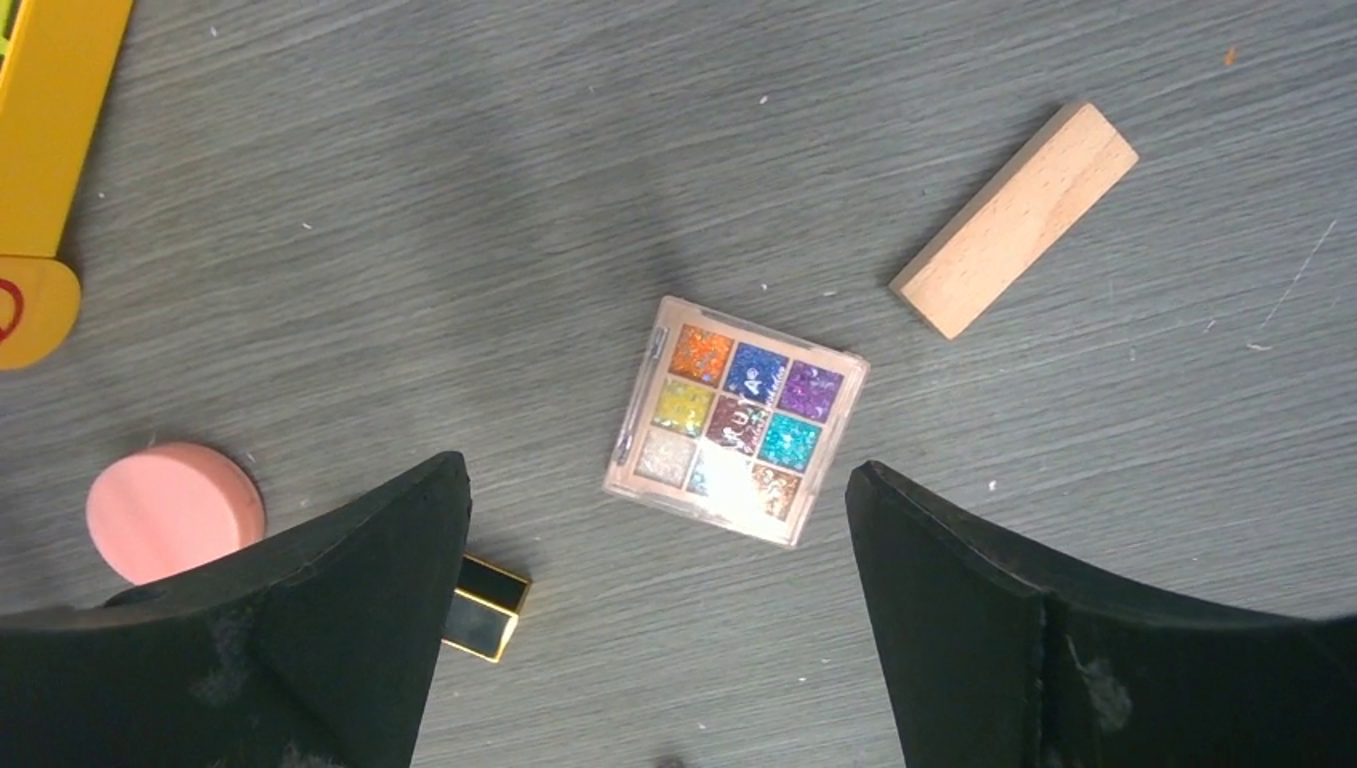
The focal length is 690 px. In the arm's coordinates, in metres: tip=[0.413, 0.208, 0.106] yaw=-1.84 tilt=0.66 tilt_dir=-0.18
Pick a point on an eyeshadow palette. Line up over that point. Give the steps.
Eyeshadow palette: pixel (746, 392)
Spot straight below the gripper: (676, 391)
Gap right in the image ≈ 0.023 m
Gap up in the image ≈ 0.000 m
Image right, in the arm's axes = (cos(yaw), sin(yaw)) = (cos(-1.84), sin(-1.84)) = (-0.266, -0.964)
Image up, in the arm's axes = (-sin(yaw), cos(yaw)) = (0.964, -0.266)
Move = gap right * image right + gap up * image up = 0.023 * (-0.266, -0.964) + 0.000 * (0.964, -0.266) = (-0.006, -0.022) m
New position = tip + move = (0.413, 0.208) + (-0.006, -0.022) = (0.407, 0.186) m
Length of the move = sqrt((-0.006)^2 + (-0.022)^2) = 0.023 m
Already lined up (within 0.02 m)? 0.023 >= 0.02, so no
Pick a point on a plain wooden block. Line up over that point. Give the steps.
Plain wooden block: pixel (1066, 167)
Spot straight below the gripper: (676, 391)
Gap right in the image ≈ 0.115 m
Gap up in the image ≈ 0.071 m
Image right, in the arm's axes = (cos(yaw), sin(yaw)) = (cos(-1.84), sin(-1.84)) = (-0.266, -0.964)
Image up, in the arm's axes = (-sin(yaw), cos(yaw)) = (0.964, -0.266)
Move = gap right * image right + gap up * image up = 0.115 * (-0.266, -0.964) + 0.071 * (0.964, -0.266) = (0.038, -0.130) m
New position = tip + move = (0.413, 0.208) + (0.038, -0.130) = (0.451, 0.078) m
Length of the move = sqrt(0.038^2 + (-0.130)^2) = 0.135 m
Already lined up (within 0.02 m)? 0.135 >= 0.02, so no
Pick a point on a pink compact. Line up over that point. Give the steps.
Pink compact: pixel (176, 504)
Spot straight below the gripper: (676, 391)
Gap right in the image ≈ -0.174 m
Gap up in the image ≈ -0.041 m
Image right, in the arm's axes = (cos(yaw), sin(yaw)) = (cos(-1.84), sin(-1.84)) = (-0.266, -0.964)
Image up, in the arm's axes = (-sin(yaw), cos(yaw)) = (0.964, -0.266)
Move = gap right * image right + gap up * image up = -0.174 * (-0.266, -0.964) + (-0.041) * (0.964, -0.266) = (0.007, 0.179) m
New position = tip + move = (0.413, 0.208) + (0.007, 0.179) = (0.420, 0.387) m
Length of the move = sqrt(0.007^2 + 0.179^2) = 0.179 m
Already lined up (within 0.02 m)? 0.179 >= 0.02, so no
